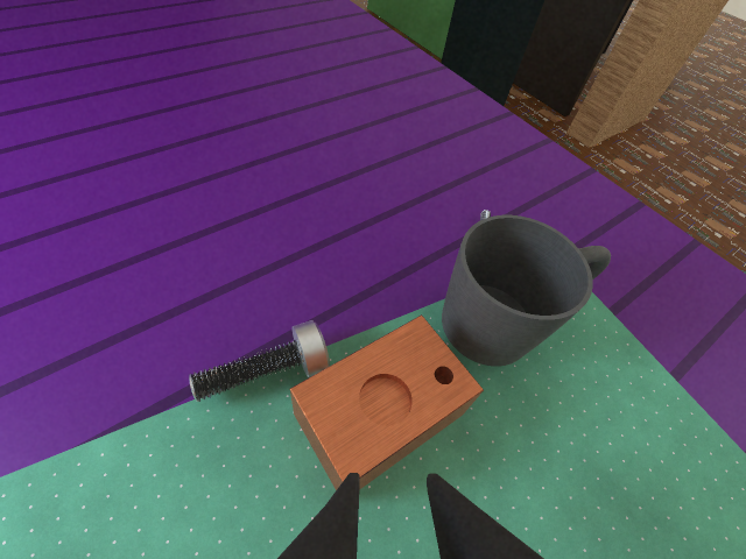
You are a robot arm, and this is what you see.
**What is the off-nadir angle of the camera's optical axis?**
~37°

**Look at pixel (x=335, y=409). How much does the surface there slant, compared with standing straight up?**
~90°

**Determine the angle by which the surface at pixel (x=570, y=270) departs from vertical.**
~3°

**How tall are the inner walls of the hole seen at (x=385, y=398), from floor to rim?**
~5 mm

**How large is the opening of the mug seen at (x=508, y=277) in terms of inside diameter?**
~67 mm

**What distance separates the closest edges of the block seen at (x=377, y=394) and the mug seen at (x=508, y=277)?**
~21 mm

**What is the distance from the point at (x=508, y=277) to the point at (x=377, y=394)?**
~131 mm

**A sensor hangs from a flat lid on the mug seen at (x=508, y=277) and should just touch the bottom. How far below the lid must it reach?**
~62 mm

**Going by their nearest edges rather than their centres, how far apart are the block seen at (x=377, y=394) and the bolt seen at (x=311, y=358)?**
~8 mm

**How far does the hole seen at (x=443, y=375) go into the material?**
~11 mm

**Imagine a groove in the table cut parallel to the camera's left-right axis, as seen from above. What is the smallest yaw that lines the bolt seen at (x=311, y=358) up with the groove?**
~24°

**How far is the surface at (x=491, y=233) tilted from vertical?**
~3°

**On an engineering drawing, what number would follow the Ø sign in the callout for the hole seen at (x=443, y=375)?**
~10 mm

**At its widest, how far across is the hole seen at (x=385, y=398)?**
~26 mm

